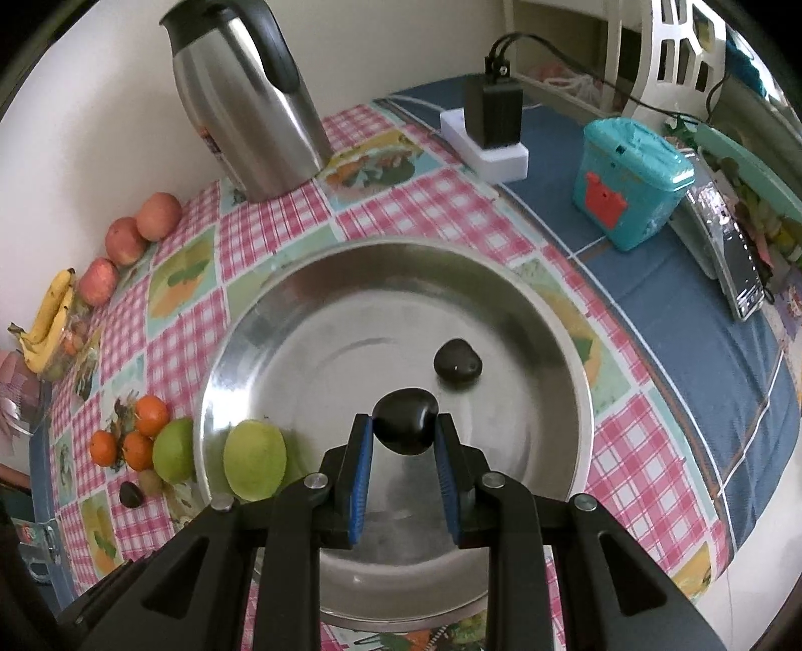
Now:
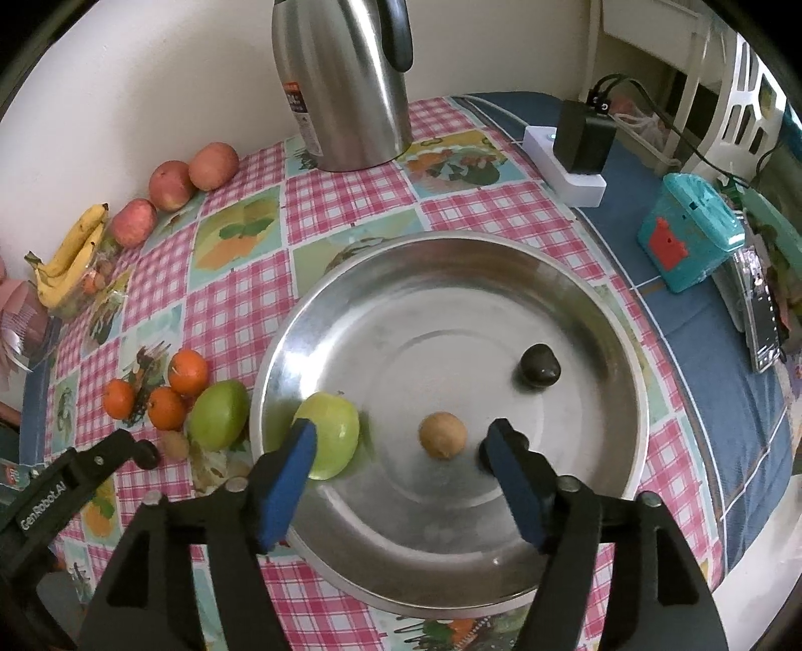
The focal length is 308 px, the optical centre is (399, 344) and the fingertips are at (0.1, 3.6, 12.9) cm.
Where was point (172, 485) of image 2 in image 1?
[155, 519]
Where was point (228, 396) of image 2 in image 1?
[180, 433]
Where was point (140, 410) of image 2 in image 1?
[122, 455]
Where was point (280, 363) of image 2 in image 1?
[211, 397]
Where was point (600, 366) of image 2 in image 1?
[528, 351]
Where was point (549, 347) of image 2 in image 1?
[465, 340]
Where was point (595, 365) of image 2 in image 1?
[523, 351]
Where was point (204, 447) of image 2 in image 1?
[171, 482]
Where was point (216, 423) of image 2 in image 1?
[174, 459]
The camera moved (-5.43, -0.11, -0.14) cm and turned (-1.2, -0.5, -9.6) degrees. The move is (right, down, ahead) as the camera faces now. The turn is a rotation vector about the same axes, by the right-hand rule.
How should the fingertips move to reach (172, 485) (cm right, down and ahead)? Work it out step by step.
Same point in image 1: (155, 519)
Lens distortion: too large to triangulate
Depth ≈ 18.3 cm
Right of the camera ≈ -18.8 cm
Down from the camera ≈ 11.7 cm
Offset = (right, down, depth) - fingertips = (-18.8, 11.7, 18.3) - (0.1, 3.6, 12.9) = (-18.9, 8.1, 5.4) cm
Would closing now pinch that exact spot? no
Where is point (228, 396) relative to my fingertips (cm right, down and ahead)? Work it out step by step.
Same point in image 1: (180, 433)
Lens distortion: too large to triangulate
Depth ≈ 17.9 cm
Right of the camera ≈ -11.3 cm
Down from the camera ≈ 3.4 cm
Offset = (right, down, depth) - fingertips = (-11.3, 3.4, 17.9) - (0.1, 3.6, 12.9) = (-11.4, -0.2, 5.0) cm
Would closing now pinch that exact spot? no
